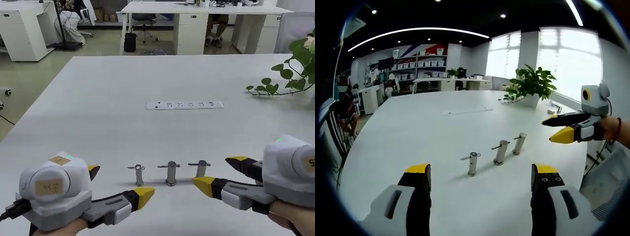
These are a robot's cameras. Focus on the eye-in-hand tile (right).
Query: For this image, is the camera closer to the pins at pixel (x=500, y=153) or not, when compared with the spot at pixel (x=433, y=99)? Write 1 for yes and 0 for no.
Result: 1
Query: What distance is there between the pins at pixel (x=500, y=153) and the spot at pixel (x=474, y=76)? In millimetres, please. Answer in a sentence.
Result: Measured in 3D, the distance from the pins at pixel (x=500, y=153) to the spot at pixel (x=474, y=76) is 4022 mm.
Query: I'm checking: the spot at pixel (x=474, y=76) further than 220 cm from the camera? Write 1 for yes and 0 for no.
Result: 1
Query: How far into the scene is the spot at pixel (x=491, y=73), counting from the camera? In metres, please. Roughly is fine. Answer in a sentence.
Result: The estimated depth of the spot at pixel (x=491, y=73) from the camera is 4.02 m.
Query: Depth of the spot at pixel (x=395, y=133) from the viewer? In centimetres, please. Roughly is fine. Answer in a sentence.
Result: The distance from the camera to the spot at pixel (x=395, y=133) is 29 cm.
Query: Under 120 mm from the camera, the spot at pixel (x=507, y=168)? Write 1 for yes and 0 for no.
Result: 0
